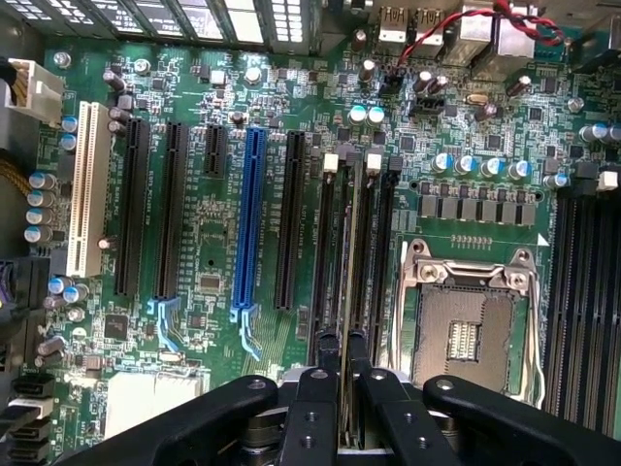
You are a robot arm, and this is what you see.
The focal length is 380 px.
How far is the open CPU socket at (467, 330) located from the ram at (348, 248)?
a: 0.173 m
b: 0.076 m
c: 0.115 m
b
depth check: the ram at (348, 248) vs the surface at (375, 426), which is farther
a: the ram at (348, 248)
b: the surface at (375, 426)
a
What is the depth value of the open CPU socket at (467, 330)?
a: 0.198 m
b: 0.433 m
a
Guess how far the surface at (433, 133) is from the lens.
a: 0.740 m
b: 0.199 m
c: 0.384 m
b
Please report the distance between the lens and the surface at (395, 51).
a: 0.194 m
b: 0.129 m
a
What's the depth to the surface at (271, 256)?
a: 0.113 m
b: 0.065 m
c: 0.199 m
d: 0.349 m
c
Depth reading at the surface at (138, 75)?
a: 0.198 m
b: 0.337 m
a
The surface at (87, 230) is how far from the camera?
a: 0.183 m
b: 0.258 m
a
